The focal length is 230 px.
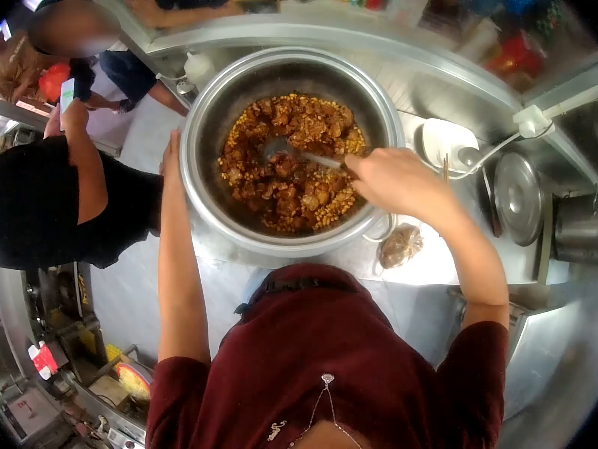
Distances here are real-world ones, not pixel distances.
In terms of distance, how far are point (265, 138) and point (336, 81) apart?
19.4 centimetres

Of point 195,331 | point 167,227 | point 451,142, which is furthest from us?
point 451,142

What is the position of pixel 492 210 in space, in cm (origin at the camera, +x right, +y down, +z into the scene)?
(61.5, -4.4, 53.7)

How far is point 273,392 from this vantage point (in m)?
0.174

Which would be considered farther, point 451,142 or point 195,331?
point 451,142

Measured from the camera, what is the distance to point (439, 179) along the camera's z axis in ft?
0.658

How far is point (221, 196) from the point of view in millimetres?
455

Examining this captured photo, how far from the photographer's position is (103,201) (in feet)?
1.061

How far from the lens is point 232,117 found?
454 millimetres

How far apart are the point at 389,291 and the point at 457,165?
1033 mm

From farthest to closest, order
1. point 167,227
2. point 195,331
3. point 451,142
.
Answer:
point 451,142
point 167,227
point 195,331

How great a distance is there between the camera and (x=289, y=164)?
466mm

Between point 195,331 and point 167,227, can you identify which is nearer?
point 195,331

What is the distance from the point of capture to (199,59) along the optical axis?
0.364m

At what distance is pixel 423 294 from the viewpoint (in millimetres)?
1390

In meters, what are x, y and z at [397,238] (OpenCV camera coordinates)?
(0.257, 0.037, 0.561)

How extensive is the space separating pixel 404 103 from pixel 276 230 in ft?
1.650

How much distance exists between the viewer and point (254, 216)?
0.473m

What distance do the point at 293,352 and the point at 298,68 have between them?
18.00 inches

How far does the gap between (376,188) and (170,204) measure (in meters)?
0.312

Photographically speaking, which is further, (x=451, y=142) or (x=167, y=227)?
(x=451, y=142)

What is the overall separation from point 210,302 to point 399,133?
4.112 feet

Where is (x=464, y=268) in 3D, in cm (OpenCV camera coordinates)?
(19.5, 5.2, 21.5)
